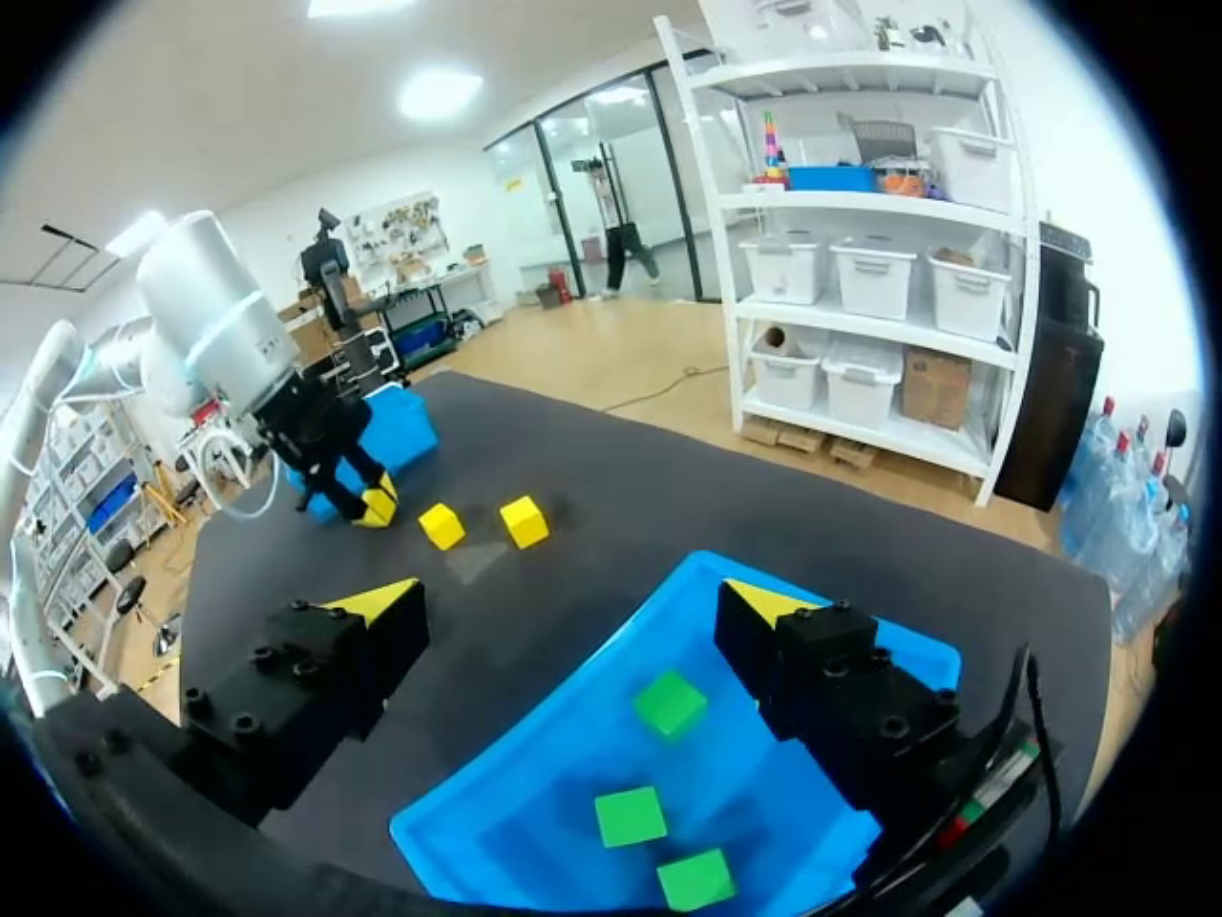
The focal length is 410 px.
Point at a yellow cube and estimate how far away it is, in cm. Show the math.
Pixel: (524, 520)
Edges: (514, 501), (536, 544)
Apparent size = sqrt((536 - 514)^2 + (544 - 501)^2) = 48 px
True size ≈ 4.3 cm
Depth = focal length * true size / apparent size = 410 * 4.3 / 48 = 36.7 cm
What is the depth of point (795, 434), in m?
1.444
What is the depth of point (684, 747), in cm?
17.9
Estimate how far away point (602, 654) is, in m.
0.180
